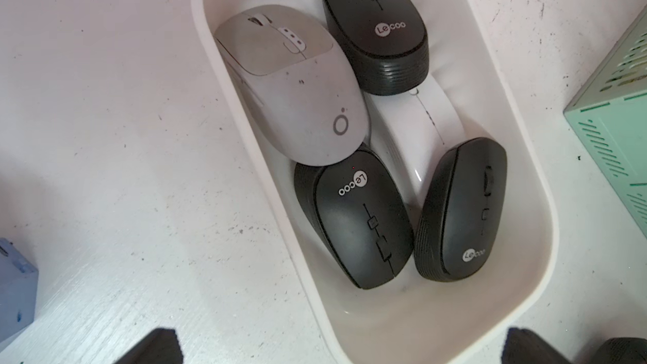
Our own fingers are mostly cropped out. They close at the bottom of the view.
(1) Sideways distance, fingertips to the white storage box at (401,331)?
a: left 39 mm
b: right 39 mm
Solution: b
(2) Question for the scene: gripper goes 200 mm ahead in its facing direction — is the white storage box still beyond it?
a: No
b: Yes
Solution: a
